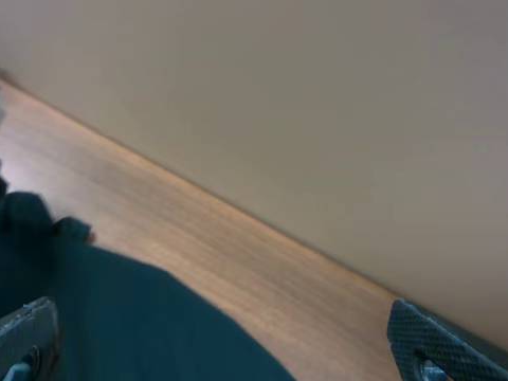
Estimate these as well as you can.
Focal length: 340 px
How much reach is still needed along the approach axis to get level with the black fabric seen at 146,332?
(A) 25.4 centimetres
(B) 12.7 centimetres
A
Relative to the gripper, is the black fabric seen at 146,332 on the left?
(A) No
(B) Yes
B
